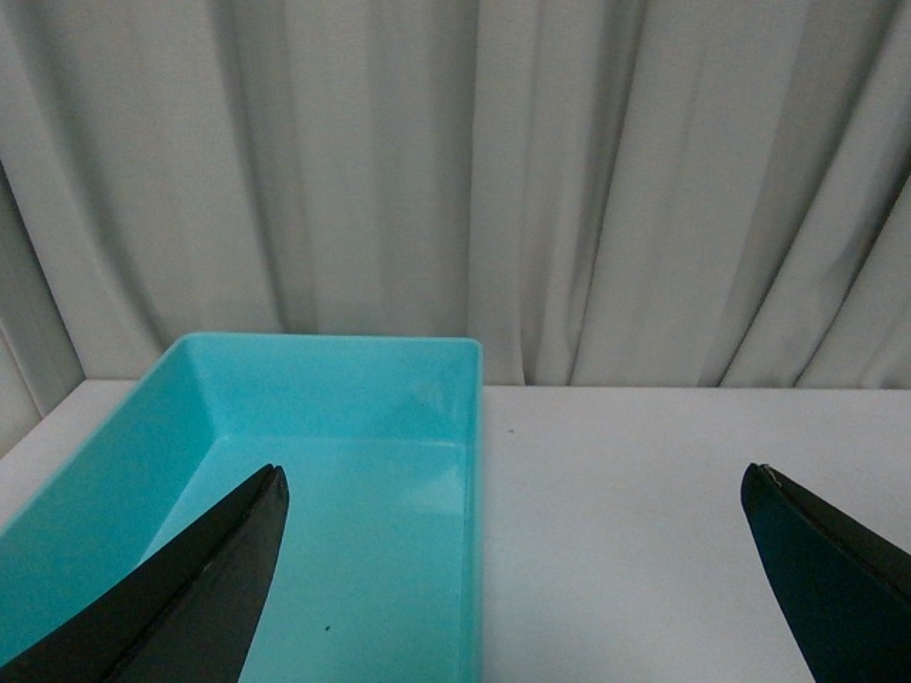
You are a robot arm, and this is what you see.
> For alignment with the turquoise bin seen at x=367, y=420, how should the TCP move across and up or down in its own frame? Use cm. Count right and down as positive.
-8.2, 22.3
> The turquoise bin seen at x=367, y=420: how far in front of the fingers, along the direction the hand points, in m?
0.310
